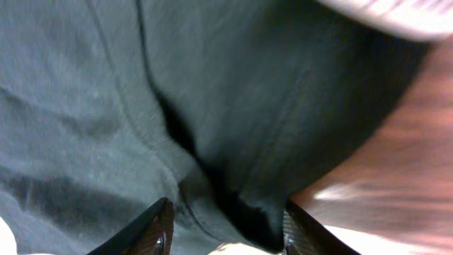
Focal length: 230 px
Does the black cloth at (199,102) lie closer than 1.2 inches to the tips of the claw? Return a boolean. False
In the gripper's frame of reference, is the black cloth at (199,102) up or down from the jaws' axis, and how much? Up 1.7 inches
